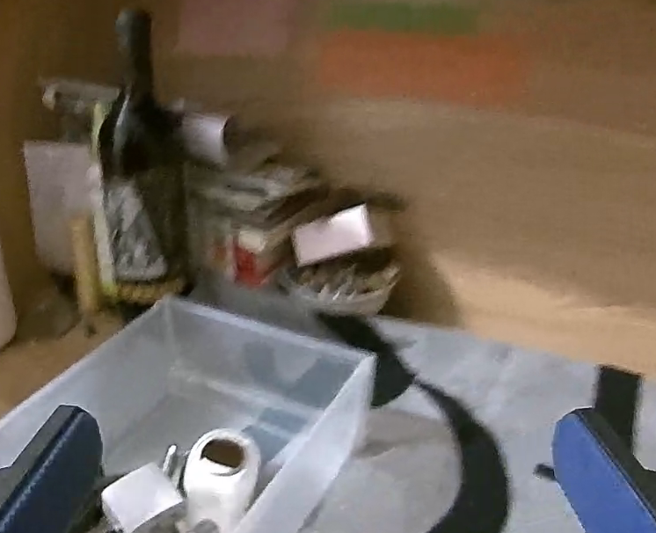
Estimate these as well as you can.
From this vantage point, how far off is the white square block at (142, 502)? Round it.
Its depth is about 0.24 m.
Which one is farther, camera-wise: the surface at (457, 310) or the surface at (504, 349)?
The more distant is the surface at (457, 310).
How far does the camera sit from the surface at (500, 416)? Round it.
Roughly 0.39 m from the viewpoint.
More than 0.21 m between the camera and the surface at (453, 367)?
yes
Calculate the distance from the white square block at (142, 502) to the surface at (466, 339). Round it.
Approximately 0.32 m.
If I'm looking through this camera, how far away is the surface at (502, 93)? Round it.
That's 0.44 m.
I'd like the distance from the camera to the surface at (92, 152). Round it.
Looks like 0.47 m.
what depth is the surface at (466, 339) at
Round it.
Roughly 0.47 m.
